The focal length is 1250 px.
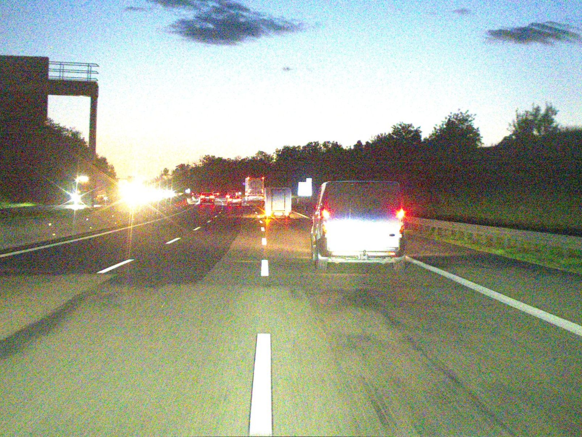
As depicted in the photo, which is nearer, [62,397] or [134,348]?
[62,397]

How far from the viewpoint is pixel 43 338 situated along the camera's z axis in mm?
13778

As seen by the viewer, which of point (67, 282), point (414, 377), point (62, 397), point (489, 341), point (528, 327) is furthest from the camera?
point (67, 282)

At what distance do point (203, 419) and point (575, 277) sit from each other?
17.8 meters

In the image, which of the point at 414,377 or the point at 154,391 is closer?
the point at 154,391

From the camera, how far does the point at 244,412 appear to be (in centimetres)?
910

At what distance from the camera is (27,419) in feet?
28.7

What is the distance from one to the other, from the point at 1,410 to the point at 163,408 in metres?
1.18

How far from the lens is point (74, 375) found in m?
11.0

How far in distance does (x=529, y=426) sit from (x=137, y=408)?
114 inches

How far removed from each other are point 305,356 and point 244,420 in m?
3.71

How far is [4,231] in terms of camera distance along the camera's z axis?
38.7 meters

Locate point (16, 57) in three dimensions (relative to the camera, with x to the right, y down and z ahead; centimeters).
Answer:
(-1482, -865, 6717)

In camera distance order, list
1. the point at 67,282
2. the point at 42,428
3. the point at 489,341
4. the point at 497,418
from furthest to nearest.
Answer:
the point at 67,282 → the point at 489,341 → the point at 497,418 → the point at 42,428

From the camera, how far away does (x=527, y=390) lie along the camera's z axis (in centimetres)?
1031

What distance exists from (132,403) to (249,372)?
2.00 m

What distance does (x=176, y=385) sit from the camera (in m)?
10.5

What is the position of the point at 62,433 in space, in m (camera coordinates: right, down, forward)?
(-1.50, 1.41, 8.17)

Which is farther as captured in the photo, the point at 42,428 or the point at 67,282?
the point at 67,282

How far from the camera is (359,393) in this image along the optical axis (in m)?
10.1

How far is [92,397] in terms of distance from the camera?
32.0 feet

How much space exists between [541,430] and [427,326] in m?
7.00

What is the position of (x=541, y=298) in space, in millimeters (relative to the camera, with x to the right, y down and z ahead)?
(4024, 1280, 20061)
